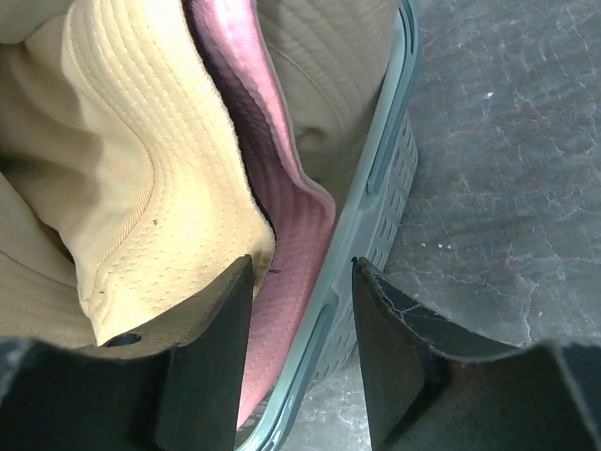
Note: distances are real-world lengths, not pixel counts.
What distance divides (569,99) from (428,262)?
161mm

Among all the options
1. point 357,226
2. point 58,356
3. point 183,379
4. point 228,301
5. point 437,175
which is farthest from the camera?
point 437,175

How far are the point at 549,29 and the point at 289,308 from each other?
30.9cm

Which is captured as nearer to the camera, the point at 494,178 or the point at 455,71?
the point at 494,178

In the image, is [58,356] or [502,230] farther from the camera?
[502,230]

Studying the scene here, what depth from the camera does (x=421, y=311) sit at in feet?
0.309

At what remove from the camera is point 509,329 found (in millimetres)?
277

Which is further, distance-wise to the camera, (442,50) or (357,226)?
(442,50)

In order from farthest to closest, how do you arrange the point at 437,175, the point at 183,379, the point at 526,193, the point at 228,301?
the point at 437,175 > the point at 526,193 > the point at 228,301 > the point at 183,379

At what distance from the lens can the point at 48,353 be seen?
3.7 centimetres

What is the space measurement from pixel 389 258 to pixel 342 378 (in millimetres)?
113

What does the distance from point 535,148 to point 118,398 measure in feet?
1.068

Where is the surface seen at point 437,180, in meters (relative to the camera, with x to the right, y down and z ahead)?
(0.116, -0.038, 0.328)

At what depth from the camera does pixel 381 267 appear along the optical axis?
0.303 meters

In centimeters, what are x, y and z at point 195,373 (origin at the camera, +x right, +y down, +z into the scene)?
(-2.0, 2.8, 7.3)

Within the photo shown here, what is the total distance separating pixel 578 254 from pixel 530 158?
7.8 cm

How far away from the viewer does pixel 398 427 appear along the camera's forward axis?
0.082 metres

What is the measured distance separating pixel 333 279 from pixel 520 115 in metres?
0.231

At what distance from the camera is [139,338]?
7.6 centimetres

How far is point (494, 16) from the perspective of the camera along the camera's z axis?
1.081 feet

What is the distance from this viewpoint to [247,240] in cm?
15.1

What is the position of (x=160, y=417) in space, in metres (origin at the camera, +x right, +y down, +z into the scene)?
(-0.022, 0.030, 0.061)

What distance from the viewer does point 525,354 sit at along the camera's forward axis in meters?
0.040
